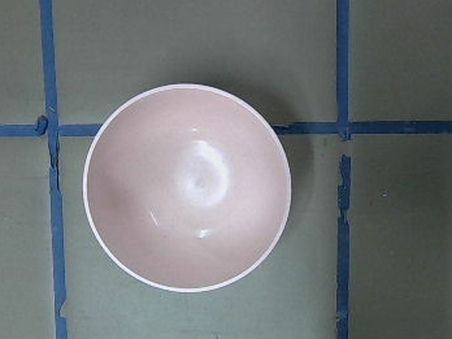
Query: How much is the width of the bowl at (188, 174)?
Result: around 14.8 centimetres
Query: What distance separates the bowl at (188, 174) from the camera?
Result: around 48.9 centimetres
